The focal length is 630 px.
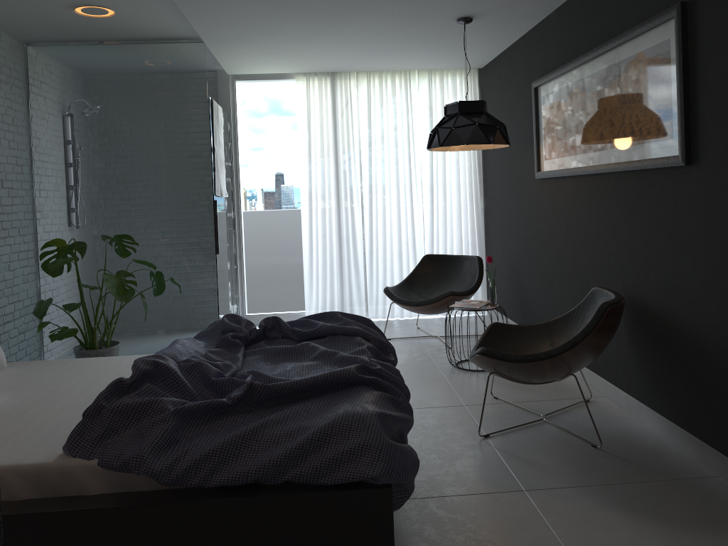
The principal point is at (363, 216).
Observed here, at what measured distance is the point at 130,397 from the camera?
217 centimetres

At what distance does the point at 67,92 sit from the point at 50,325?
1859 millimetres

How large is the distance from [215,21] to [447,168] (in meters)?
2.91

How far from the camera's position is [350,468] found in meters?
1.98

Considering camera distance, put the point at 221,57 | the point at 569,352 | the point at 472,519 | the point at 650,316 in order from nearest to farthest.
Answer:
the point at 472,519 → the point at 569,352 → the point at 650,316 → the point at 221,57

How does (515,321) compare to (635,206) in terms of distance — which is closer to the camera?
(635,206)

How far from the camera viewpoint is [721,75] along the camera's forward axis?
257cm

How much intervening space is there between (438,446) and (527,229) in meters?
2.41

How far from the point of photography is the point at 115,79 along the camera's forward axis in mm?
4973

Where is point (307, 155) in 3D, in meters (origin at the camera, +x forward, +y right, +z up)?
(6.23, -0.56, 0.61)

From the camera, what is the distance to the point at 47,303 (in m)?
4.04

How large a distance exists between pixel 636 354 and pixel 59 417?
2805 mm

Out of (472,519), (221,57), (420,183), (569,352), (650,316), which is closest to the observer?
(472,519)

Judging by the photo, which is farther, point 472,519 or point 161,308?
point 161,308

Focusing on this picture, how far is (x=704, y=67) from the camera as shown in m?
2.68

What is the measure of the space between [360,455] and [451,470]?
1.00 m

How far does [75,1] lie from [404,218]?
11.6ft

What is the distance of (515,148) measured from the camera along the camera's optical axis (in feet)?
17.4

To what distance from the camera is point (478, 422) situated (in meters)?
3.41

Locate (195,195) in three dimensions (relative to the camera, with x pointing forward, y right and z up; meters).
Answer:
(5.04, -1.36, 0.18)

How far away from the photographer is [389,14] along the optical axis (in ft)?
14.0

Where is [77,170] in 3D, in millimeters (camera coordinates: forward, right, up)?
(4973, -2266, 364)

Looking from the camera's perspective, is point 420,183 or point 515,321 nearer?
point 515,321
